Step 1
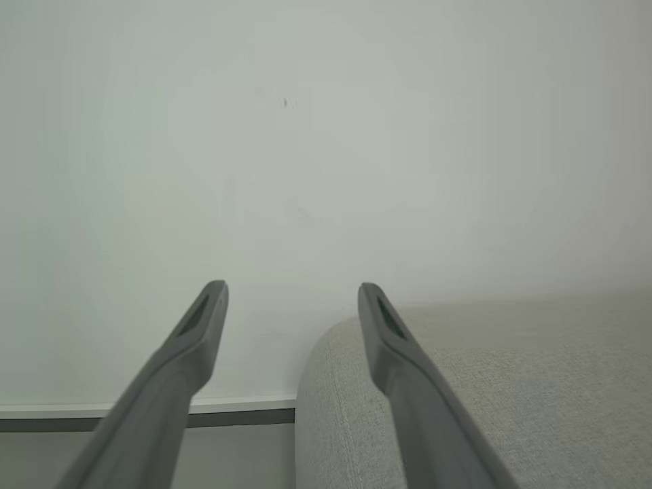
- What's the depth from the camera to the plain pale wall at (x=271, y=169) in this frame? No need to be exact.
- about 490 mm
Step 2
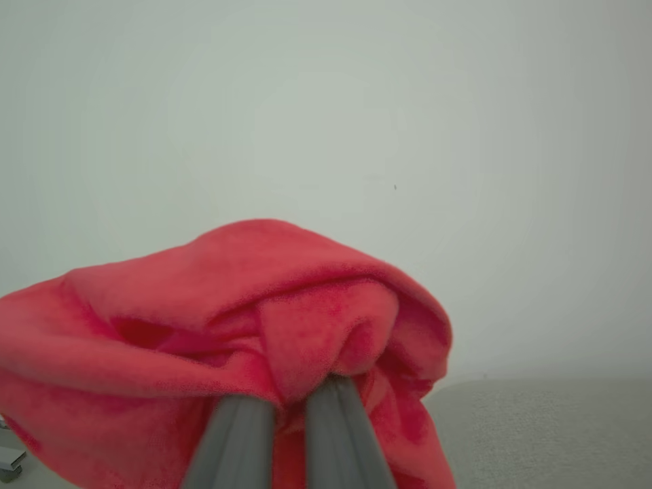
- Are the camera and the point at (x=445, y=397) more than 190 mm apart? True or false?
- true
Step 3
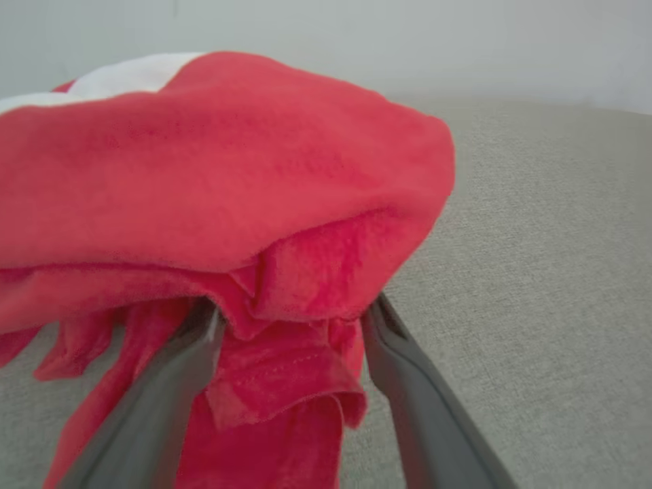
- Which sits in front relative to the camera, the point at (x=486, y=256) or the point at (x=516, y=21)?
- the point at (x=486, y=256)
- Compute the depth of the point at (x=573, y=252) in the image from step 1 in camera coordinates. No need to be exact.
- about 599 mm
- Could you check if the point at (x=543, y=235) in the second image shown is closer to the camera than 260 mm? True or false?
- false
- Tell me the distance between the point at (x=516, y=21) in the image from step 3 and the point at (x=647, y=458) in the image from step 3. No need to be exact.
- about 450 mm
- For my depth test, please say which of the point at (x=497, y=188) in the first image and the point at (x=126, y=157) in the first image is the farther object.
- the point at (x=497, y=188) in the first image
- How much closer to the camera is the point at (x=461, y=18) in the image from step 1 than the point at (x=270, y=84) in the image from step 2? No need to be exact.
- 84 mm
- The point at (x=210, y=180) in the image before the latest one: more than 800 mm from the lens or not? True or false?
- false
